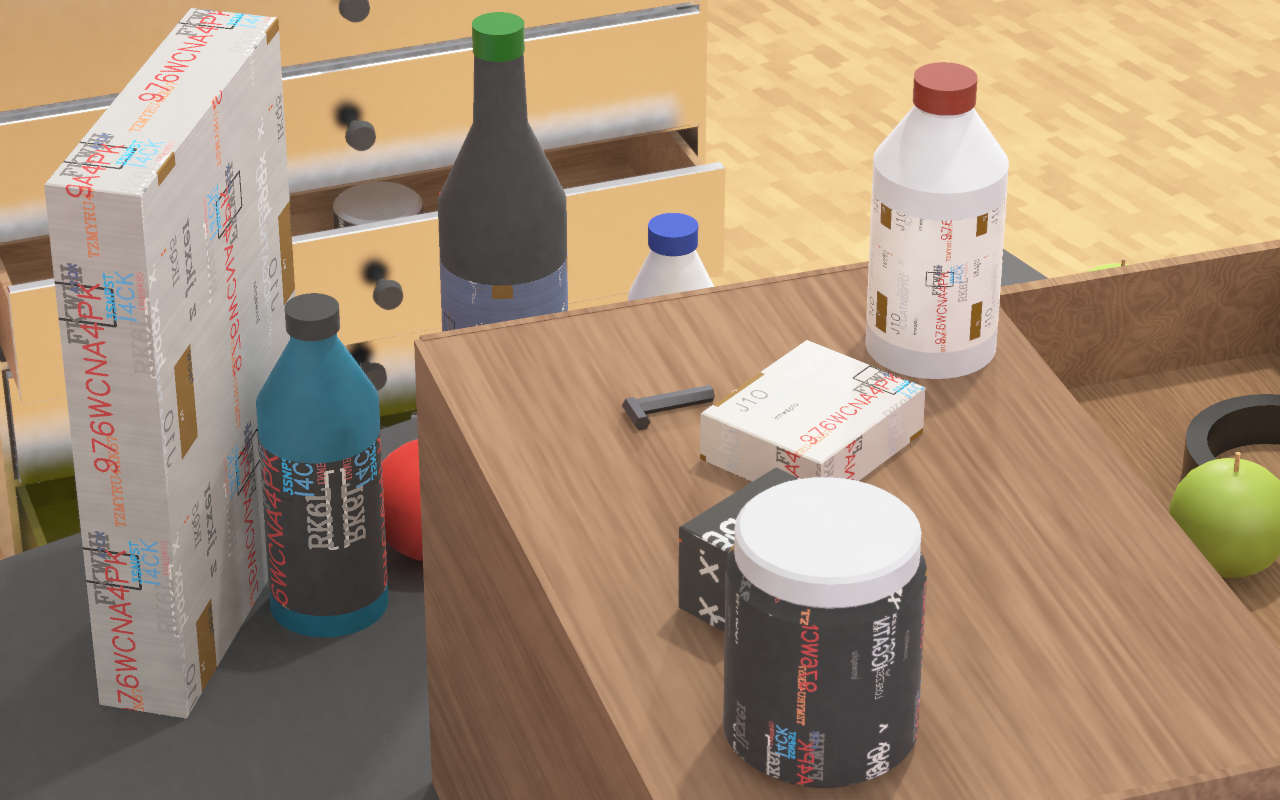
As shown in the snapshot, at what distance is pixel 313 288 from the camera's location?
9.825 ft

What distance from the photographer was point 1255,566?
162.2 cm

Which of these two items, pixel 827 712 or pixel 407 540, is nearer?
pixel 827 712

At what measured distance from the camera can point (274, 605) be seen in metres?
1.933

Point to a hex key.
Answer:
(665, 403)

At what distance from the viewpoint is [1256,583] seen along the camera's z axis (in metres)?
1.641

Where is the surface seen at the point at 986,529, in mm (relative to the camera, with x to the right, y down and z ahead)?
(157, 59, 1524)

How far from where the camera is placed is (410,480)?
1948mm

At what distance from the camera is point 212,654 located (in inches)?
74.28

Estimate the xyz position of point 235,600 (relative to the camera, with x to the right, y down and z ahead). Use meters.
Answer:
(-0.231, 0.114, 1.914)

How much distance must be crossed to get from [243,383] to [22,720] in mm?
223

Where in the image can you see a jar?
(824,632)

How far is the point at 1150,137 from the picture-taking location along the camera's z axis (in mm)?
3939

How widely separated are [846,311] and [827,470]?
0.177 m

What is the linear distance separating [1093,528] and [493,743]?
321 mm

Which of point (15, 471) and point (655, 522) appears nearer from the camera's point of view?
point (655, 522)

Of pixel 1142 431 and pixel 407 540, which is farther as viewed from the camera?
pixel 407 540

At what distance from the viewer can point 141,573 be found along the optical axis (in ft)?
5.941

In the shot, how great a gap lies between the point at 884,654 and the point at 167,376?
55.8 cm
